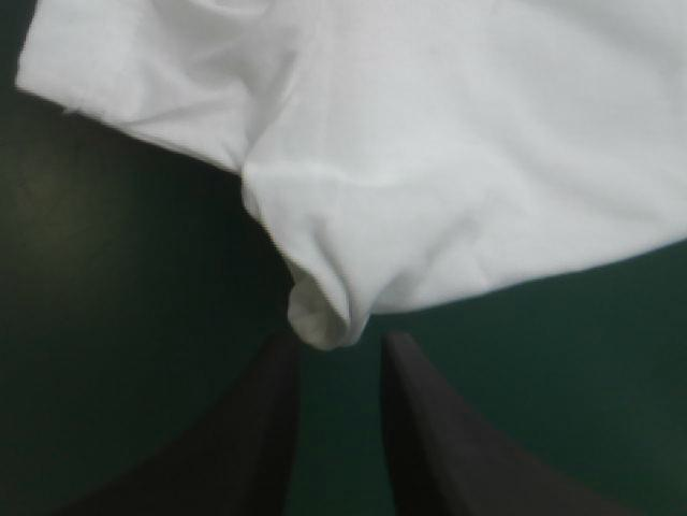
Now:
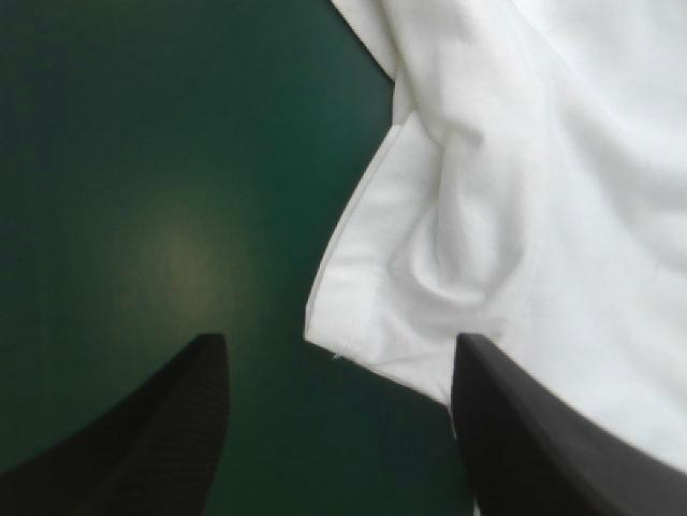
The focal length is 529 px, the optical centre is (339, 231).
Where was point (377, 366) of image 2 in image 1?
[135, 124]
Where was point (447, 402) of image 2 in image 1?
[239, 171]
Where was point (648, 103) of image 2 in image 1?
out of view
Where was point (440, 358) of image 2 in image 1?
[226, 111]
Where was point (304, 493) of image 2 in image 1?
[63, 316]
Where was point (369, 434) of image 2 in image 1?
[143, 228]
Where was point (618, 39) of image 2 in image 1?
out of view
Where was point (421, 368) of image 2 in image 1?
[199, 125]
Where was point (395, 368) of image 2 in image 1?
[163, 127]
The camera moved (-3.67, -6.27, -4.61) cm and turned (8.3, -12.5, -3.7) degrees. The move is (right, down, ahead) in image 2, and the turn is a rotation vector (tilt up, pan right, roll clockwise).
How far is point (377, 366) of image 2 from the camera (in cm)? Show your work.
In image 1: (135, 124)
Lens distortion: small
Without the rotation = (135, 124) rotated by (-8.3, 12.5, 3.7) degrees = (266, 198)
Shift in y = 198 - 366 = -168 px
Pixels from centre = 198 - 231 = -33 px
Depth = (focal length * move down - pixels from centre * move ahead) / shift = (529 * (-6.27) - (-33) * (-4.61)) / (-168) = (-3316.83 - 152.13) / (-168) = -3468.96 / (-168) = 20.6 cm
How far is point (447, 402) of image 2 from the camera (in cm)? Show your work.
In image 1: (239, 171)
Lens distortion: small
Without the rotation = (239, 171) rotated by (-8.3, 12.5, 3.7) degrees = (357, 246)
Shift in y = 246 - 402 = -156 px
Pixels from centre = 246 - 231 = 15 px
Depth = (focal length * move down - pixels from centre * move ahead) / shift = (529 * (-6.27) - 15 * (-4.61)) / (-156) = (-3316.83 - (-69.15)) / (-156) = -3247.68 / (-156) = 20.8 cm
